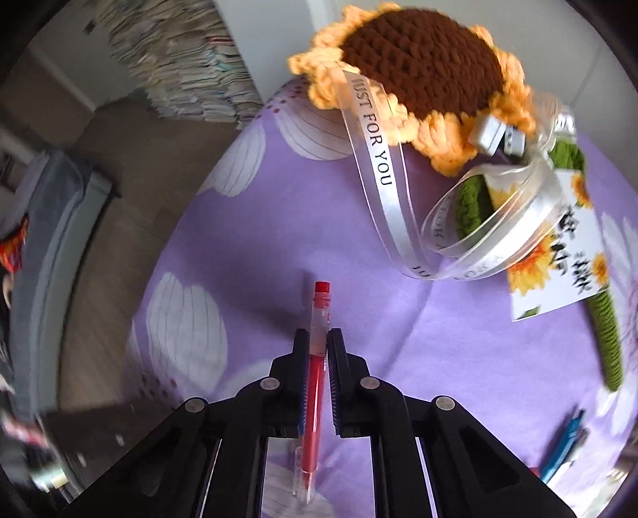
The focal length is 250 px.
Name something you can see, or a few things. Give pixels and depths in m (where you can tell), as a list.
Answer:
- card [558,255]
- red gel pen [315,383]: 0.110 m

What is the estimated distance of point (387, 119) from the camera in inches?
4.26

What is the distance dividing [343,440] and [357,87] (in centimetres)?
19.8

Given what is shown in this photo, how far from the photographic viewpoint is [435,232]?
0.405 feet

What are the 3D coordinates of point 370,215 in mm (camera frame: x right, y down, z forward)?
(32, -34, 141)

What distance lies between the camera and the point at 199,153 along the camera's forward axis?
2.875 ft

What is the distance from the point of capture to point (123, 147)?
107.4 cm

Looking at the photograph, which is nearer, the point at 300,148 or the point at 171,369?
the point at 171,369

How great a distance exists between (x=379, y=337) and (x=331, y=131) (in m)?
0.146

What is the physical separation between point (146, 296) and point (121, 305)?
0.922m

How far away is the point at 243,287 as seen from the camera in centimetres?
14.2

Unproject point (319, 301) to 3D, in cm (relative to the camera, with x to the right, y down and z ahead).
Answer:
(0.1, 1.5, 12.3)

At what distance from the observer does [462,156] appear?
0.382 feet

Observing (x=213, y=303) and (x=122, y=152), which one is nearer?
(x=213, y=303)

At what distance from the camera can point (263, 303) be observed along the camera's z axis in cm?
13.8

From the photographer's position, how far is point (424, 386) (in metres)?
0.113

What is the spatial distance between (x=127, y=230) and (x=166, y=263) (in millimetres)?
1041

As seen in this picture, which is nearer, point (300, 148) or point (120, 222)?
point (300, 148)
